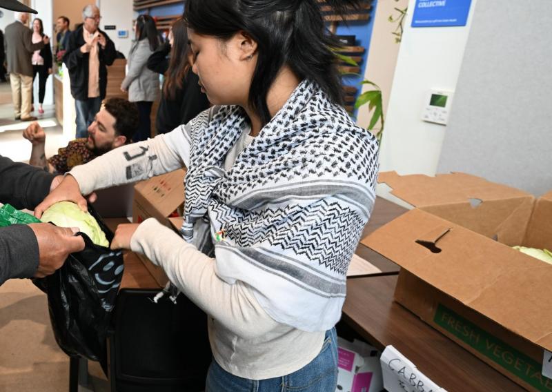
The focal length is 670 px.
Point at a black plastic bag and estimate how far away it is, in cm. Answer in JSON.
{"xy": [84, 297], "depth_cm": 146.2}
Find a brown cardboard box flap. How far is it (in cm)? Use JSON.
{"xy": [468, 202], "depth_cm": 164.9}
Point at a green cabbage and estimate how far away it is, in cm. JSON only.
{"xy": [75, 220], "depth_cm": 148.0}
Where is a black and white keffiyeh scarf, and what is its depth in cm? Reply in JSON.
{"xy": [283, 204], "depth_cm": 123.0}
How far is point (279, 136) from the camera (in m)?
1.27
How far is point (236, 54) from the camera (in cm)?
127.7
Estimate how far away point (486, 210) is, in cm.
169.2
